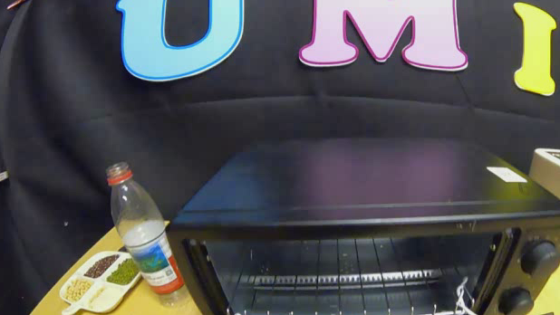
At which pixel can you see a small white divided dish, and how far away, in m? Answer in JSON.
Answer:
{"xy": [100, 281], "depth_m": 0.411}

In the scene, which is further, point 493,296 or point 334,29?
point 334,29

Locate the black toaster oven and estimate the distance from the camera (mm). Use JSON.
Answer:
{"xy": [374, 230], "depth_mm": 176}

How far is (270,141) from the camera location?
0.407 metres

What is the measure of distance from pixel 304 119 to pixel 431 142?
0.306 meters

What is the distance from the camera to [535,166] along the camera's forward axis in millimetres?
420

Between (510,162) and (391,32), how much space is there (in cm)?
48.0

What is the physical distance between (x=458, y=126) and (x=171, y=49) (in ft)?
2.175

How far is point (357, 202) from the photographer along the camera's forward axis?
0.668 feet

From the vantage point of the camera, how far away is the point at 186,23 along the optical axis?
55.9 cm

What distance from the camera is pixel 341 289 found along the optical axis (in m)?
0.300

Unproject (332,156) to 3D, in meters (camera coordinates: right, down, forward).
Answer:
(0.056, -0.002, 0.318)

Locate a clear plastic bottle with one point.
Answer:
(145, 233)

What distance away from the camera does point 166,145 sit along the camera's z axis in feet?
2.136

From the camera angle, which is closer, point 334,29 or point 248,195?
point 248,195

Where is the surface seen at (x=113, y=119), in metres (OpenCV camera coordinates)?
(-0.402, -0.123, 0.631)

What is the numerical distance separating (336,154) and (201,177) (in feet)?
1.407

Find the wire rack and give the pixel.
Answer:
[342,289]

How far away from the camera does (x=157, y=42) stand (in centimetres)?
57.2

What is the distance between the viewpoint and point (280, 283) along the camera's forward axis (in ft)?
1.058
